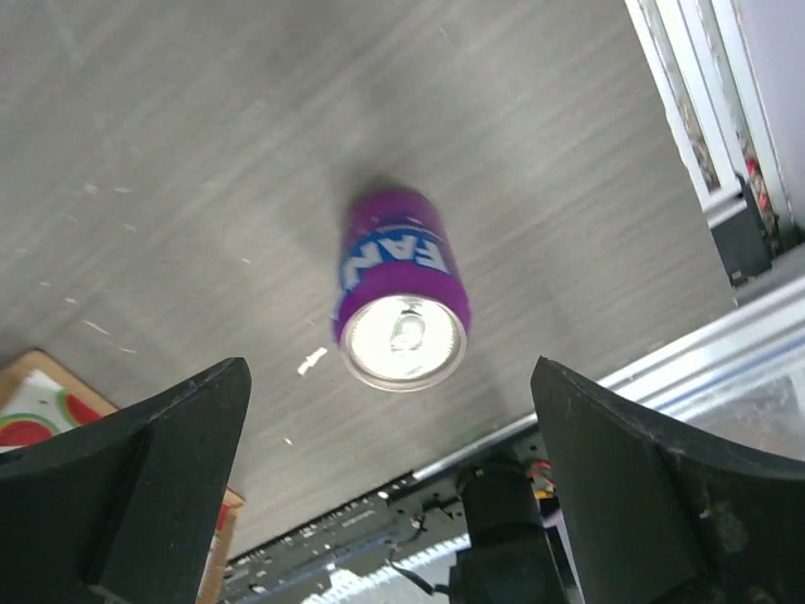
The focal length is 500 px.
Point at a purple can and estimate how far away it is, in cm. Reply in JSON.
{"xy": [400, 317], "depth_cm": 20.7}
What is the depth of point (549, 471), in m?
0.437
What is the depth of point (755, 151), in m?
0.320
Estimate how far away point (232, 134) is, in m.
0.272
